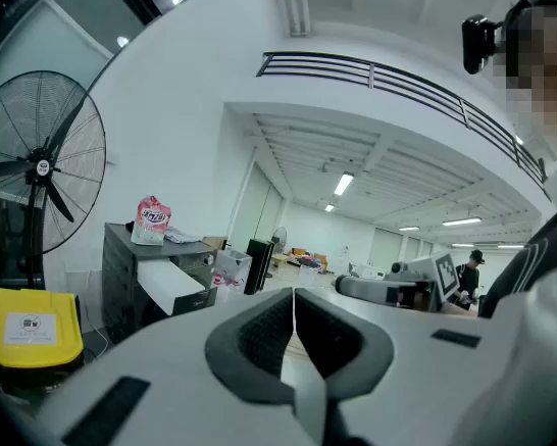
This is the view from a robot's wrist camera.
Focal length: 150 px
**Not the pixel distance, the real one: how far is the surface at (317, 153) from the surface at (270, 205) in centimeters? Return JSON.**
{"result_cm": 260}

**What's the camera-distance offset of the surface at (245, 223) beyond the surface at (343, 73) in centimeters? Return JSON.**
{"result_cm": 211}

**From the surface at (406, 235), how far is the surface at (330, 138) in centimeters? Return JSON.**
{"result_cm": 579}

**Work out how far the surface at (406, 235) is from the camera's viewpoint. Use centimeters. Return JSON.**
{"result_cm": 521}

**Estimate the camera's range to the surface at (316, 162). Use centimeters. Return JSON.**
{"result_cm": 303}

